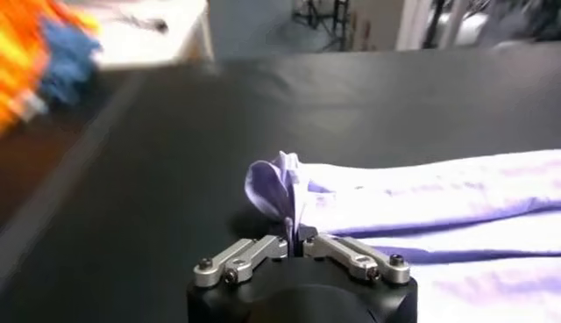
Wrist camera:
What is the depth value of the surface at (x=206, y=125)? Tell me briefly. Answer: The surface at (x=206, y=125) has a depth from the camera of 38.9 centimetres.
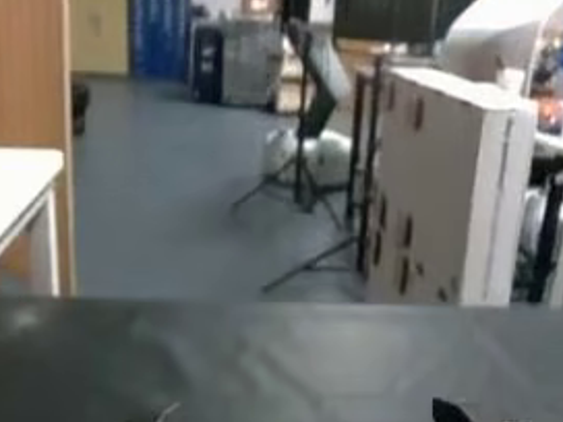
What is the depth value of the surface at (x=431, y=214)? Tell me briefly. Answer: The surface at (x=431, y=214) has a depth from the camera of 155.7 centimetres.
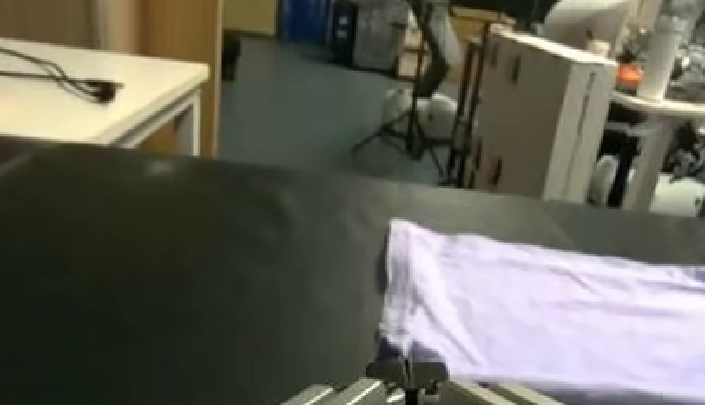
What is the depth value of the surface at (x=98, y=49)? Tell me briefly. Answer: The surface at (x=98, y=49) has a depth from the camera of 175.8 centimetres.
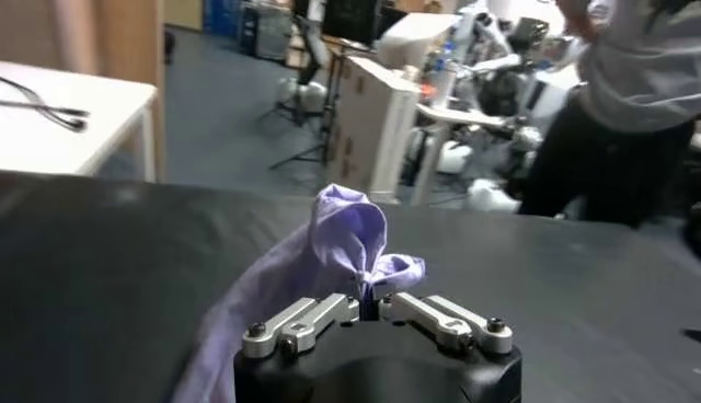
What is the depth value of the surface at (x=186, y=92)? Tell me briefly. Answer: The surface at (x=186, y=92) has a depth from the camera of 357.2 centimetres.
